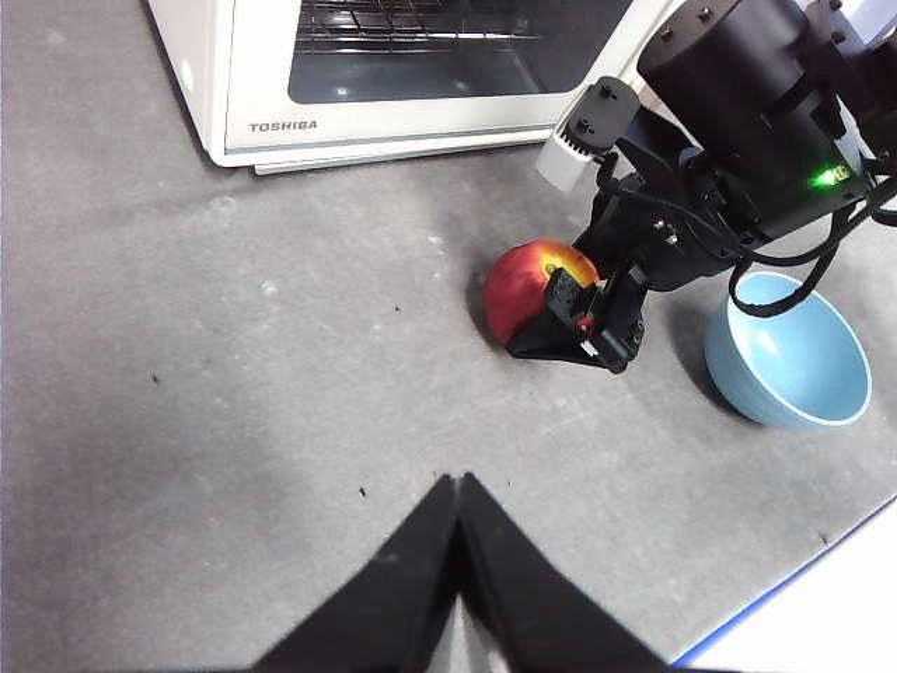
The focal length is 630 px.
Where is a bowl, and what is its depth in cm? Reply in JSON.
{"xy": [788, 358], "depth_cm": 49.8}
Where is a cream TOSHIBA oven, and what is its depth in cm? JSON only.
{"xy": [268, 72], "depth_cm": 34.2}
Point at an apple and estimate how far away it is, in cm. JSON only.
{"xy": [522, 278], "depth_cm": 38.6}
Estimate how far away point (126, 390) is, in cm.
33.0
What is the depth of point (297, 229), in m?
0.418
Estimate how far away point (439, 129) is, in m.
0.449
